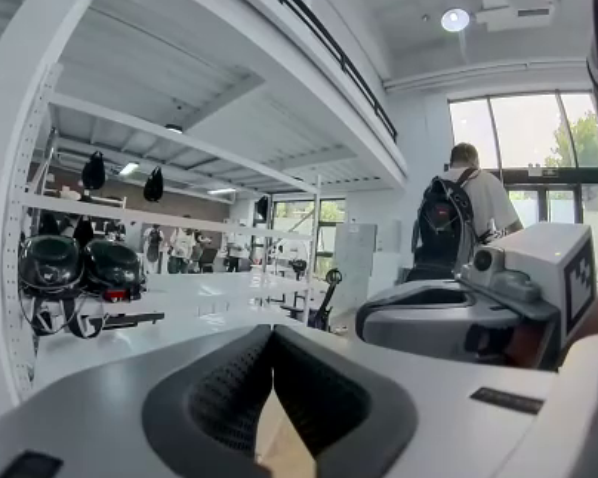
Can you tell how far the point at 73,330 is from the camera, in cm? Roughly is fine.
Approximately 63 centimeters.
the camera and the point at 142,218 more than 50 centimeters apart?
Yes.
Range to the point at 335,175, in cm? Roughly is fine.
Approximately 469 centimeters.
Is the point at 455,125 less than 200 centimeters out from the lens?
No.
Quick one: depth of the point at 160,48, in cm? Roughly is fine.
Approximately 127 centimeters.
